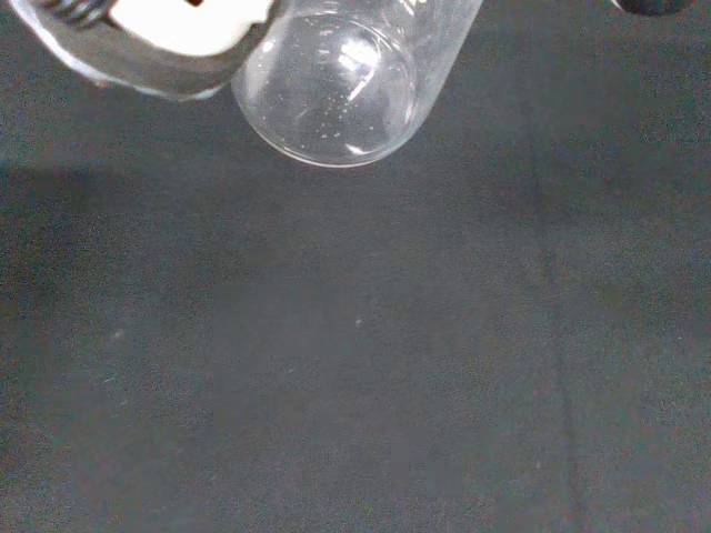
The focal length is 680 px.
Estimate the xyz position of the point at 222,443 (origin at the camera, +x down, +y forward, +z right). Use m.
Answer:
(0.072, 0.278, -0.055)

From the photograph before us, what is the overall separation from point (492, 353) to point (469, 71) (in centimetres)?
17.4

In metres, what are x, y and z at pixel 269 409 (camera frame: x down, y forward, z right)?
(0.060, 0.286, -0.038)

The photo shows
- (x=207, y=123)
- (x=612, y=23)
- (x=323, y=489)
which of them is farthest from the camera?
(x=612, y=23)

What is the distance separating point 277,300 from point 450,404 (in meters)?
0.091

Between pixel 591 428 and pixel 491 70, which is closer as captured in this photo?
pixel 591 428

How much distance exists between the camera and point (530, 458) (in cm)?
28.3

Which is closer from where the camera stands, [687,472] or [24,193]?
[687,472]

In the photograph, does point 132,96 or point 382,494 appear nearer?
point 382,494

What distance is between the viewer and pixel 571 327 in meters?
0.315

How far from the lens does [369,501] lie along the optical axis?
27.0cm

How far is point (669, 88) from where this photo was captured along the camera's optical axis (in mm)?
393

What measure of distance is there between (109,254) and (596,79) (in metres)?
0.282

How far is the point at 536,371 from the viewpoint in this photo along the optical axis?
0.303 meters

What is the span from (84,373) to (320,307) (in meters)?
0.104

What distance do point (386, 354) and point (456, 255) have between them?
0.063m

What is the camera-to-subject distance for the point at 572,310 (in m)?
0.320

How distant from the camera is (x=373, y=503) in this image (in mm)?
270

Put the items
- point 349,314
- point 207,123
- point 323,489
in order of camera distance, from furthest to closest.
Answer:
1. point 207,123
2. point 349,314
3. point 323,489

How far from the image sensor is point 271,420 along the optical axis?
0.284 m

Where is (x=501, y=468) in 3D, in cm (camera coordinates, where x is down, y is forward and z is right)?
(8.2, 28.0, 5.9)

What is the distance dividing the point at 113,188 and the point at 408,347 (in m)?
0.165

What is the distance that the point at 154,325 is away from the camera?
0.303 meters
